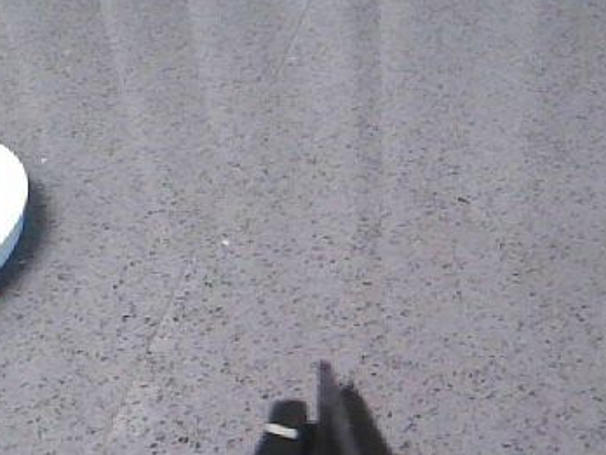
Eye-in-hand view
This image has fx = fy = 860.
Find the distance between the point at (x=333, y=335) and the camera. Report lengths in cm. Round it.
35cm
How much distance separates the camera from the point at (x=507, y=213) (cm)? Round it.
41cm
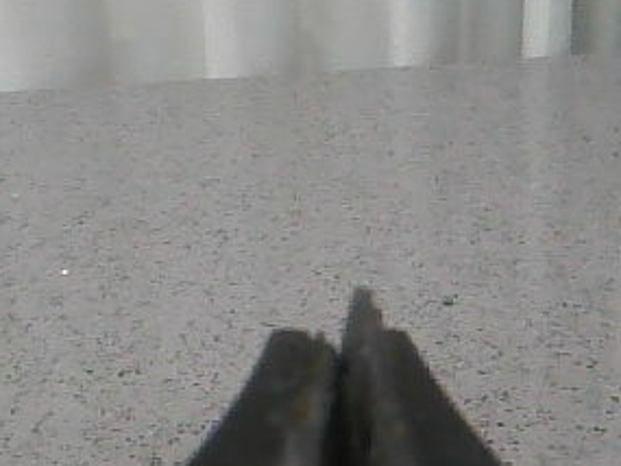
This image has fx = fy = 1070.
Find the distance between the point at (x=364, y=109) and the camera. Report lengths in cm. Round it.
72cm
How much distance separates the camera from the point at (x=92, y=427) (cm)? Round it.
42cm
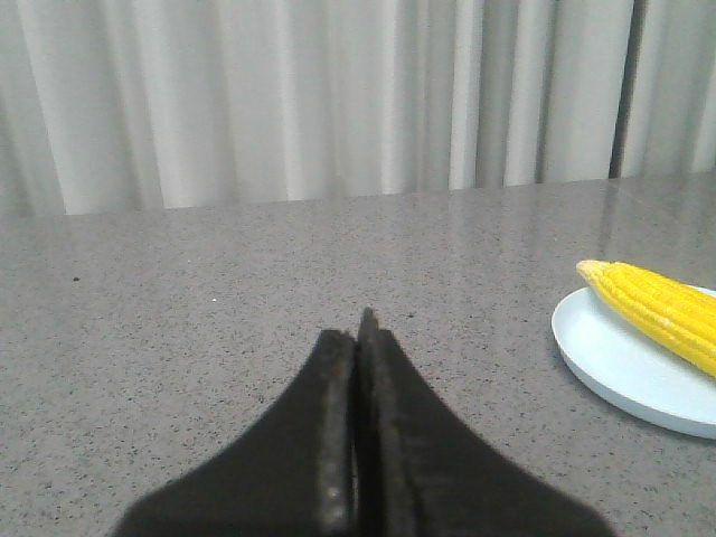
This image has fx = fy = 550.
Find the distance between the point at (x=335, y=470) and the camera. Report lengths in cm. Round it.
7cm
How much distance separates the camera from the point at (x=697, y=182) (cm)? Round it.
79cm
